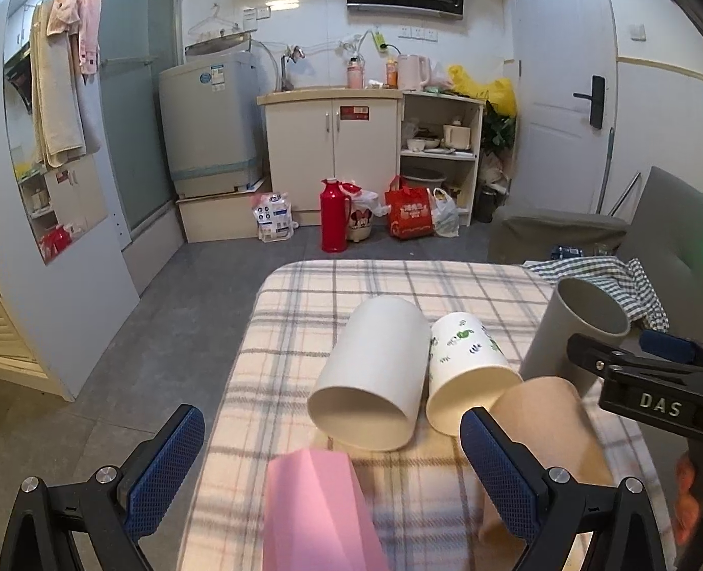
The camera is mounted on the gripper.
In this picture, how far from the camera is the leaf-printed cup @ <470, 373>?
The depth is 181 mm.
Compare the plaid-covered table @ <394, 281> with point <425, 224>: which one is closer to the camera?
The plaid-covered table @ <394, 281>.
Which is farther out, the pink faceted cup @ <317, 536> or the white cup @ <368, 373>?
The white cup is the more distant one.
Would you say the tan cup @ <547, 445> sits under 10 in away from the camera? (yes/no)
Yes
